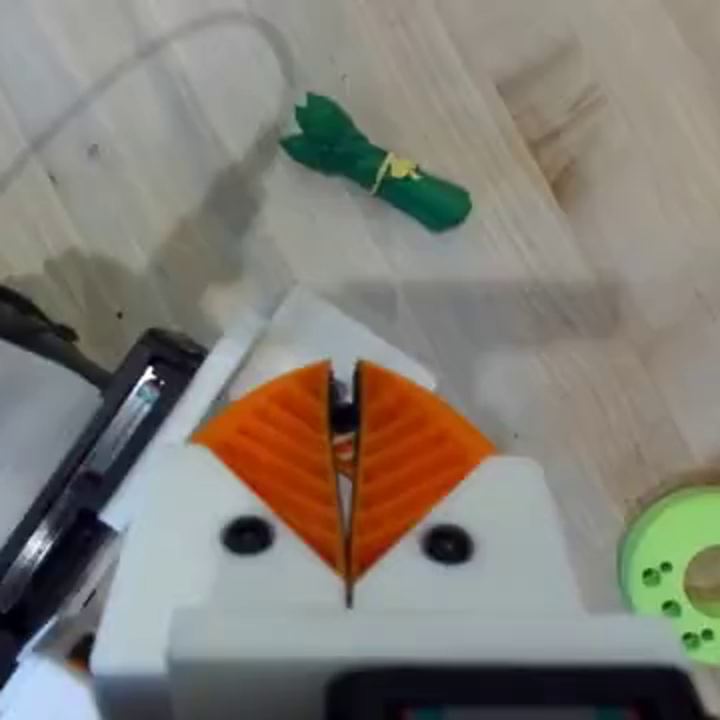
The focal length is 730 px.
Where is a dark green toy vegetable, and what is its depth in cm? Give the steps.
Location: (377, 165)
Edge pixels: (294, 119), (467, 215)
Size in pixels = sqrt((467 - 294)^2 + (215 - 119)^2) = 198 px
True size: about 9.7 cm
Distance from the camera = focal length * true size / size in pixels = 730 * 9.7 / 198 = 35.8 cm
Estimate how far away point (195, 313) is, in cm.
39.3
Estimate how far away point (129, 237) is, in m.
0.39
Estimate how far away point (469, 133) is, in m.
0.38
